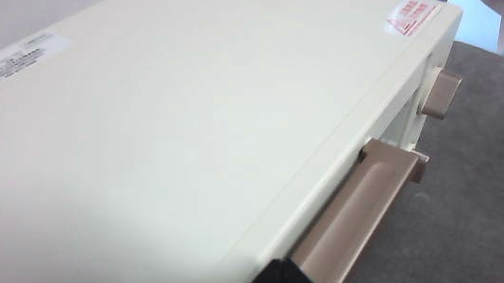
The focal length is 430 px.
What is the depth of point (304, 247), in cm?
17.7
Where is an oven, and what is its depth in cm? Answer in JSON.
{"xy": [209, 130], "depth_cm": 20.3}
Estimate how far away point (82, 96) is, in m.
0.218
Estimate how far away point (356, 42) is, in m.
0.258
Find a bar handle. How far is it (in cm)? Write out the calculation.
Location: (354, 216)
Opposite edges: (333, 198), (376, 227)
Span in pixels = sqrt((376 - 333)**2 + (227 - 198)**2) = 52 px
Real span ~ 2.3 cm
Depth = focal length * real span / span in pixels = 430 * 2.3 / 52 = 19.0 cm
